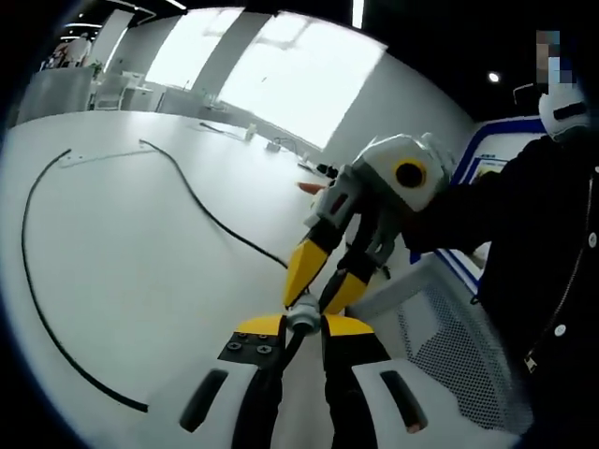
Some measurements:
Operator: Where in the image can you see the gland?
Robot: (301, 317)
